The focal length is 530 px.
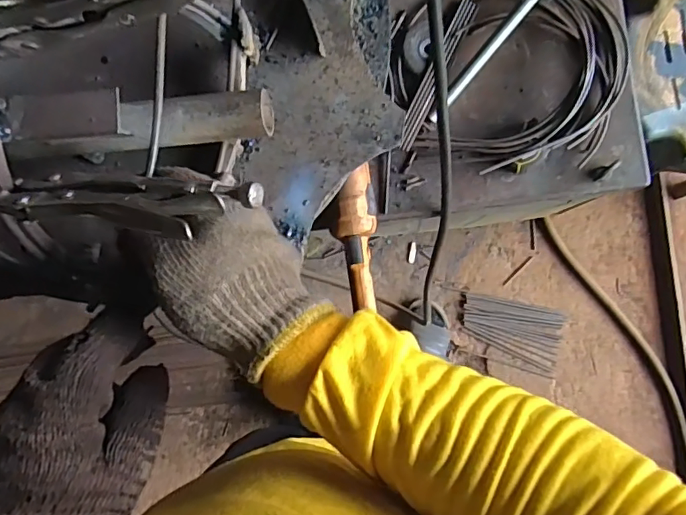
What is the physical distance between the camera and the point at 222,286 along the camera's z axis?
277 mm

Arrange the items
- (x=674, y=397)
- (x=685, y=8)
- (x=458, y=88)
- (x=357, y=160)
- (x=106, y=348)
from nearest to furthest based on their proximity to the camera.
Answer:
(x=106, y=348), (x=357, y=160), (x=458, y=88), (x=685, y=8), (x=674, y=397)

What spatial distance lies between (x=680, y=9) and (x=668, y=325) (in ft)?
2.185

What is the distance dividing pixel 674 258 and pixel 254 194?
1.166 meters

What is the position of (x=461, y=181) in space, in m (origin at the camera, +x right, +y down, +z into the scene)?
(0.158, -0.102, 0.693)

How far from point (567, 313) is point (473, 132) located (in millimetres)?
650

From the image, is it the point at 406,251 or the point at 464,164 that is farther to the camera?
the point at 406,251

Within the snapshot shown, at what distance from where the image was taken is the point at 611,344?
1.150m

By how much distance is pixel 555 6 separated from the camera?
0.672 m

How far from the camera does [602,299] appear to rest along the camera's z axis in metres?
1.151

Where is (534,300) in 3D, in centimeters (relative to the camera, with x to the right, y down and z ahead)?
(43.0, 9.6, 117.6)

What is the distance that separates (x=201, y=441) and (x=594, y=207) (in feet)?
3.400

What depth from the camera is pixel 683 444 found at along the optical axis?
1.121 meters

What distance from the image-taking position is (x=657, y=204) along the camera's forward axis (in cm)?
114.2

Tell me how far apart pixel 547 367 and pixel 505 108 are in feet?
2.266

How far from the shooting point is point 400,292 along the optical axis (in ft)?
3.943

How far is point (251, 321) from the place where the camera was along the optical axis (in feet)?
0.910

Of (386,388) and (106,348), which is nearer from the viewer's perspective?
(386,388)

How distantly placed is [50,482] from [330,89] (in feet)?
0.986

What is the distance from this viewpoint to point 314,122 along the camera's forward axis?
0.390 m

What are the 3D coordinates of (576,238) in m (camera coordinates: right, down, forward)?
(0.525, -0.042, 1.172)

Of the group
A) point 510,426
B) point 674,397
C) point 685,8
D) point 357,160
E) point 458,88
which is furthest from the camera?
point 674,397

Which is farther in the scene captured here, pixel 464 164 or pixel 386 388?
pixel 464 164
